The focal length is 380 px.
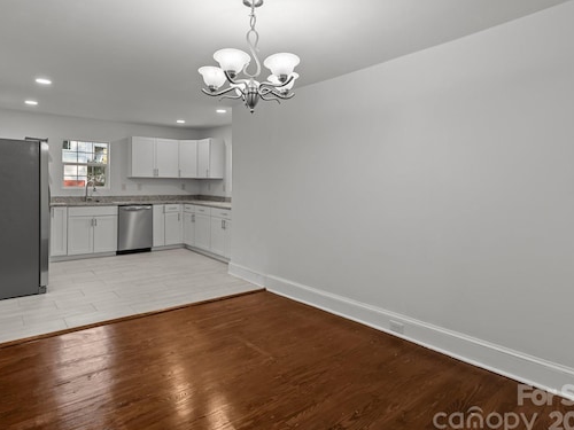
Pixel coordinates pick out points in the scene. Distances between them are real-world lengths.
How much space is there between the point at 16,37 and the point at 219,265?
386 cm

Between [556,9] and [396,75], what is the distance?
112 cm

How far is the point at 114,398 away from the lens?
2235 mm

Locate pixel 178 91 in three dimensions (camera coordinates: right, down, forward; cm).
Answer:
(-129, -147, 438)

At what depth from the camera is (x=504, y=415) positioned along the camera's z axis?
2.24 meters

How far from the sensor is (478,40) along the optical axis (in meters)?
2.74

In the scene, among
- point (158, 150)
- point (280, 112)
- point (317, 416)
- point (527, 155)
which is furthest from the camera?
point (158, 150)

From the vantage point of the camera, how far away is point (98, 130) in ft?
21.4

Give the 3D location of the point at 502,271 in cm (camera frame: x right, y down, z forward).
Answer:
(149, 39, 271)

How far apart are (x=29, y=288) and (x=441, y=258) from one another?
13.9ft

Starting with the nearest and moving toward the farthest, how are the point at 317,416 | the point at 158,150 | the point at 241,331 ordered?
1. the point at 317,416
2. the point at 241,331
3. the point at 158,150

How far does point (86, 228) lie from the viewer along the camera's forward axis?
6.04m

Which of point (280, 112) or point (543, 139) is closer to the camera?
point (543, 139)

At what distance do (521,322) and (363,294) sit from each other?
1302 mm

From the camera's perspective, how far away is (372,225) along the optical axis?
11.5ft

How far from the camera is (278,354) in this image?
2915mm

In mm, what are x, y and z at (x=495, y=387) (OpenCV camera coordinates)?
(1341, 1110, 2541)

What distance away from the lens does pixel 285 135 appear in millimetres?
4309

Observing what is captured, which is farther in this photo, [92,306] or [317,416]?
[92,306]

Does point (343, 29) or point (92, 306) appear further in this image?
point (92, 306)

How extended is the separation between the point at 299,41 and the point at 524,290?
2.36 metres

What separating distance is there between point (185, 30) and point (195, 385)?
8.00 feet

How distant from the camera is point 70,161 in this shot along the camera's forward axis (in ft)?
20.8
